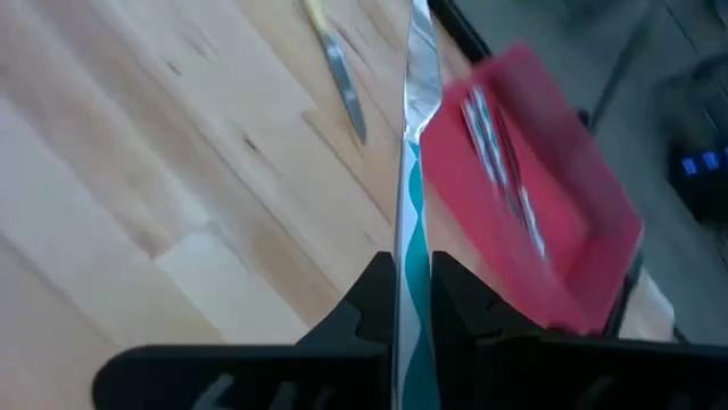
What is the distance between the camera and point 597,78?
8.172 ft

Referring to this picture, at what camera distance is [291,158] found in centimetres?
29.1

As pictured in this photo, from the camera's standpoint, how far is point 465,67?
438 millimetres

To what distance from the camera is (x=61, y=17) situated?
239mm

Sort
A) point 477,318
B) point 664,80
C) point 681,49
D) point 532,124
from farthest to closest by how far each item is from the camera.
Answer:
point 681,49, point 664,80, point 532,124, point 477,318

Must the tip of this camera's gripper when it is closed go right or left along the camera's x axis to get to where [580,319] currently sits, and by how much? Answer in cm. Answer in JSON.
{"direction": "right", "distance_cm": 17.2}

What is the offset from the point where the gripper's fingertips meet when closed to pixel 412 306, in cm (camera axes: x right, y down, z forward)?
(0.0, 0.6, -1.9)

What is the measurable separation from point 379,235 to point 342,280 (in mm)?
52

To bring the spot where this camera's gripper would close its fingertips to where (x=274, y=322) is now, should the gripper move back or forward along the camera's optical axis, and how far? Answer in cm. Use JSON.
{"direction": "forward", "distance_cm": 14.0}

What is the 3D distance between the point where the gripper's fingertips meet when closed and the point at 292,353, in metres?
0.076

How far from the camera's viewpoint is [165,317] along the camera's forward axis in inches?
8.62

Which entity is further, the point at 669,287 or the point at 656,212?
the point at 656,212

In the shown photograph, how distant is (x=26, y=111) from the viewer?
0.706ft

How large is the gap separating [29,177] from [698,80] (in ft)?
12.555

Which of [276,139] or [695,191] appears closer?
[276,139]

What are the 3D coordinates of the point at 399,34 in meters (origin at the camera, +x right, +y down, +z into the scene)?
(0.033, -0.187, 0.399)

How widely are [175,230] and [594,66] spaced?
118.33 inches

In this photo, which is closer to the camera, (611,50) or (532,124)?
(532,124)

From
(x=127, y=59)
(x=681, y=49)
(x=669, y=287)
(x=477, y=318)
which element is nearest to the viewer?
(x=477, y=318)

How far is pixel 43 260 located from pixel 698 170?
10.748 feet

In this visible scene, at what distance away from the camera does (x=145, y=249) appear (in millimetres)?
224

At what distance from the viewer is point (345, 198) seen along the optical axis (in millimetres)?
304

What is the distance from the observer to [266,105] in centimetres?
29.4

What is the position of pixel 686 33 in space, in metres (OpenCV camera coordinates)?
(3.044, -1.668, 3.506)

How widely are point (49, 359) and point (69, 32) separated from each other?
0.202 m

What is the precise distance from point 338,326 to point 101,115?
0.250 metres

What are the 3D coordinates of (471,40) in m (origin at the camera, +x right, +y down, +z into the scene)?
(0.122, -0.200, 0.439)
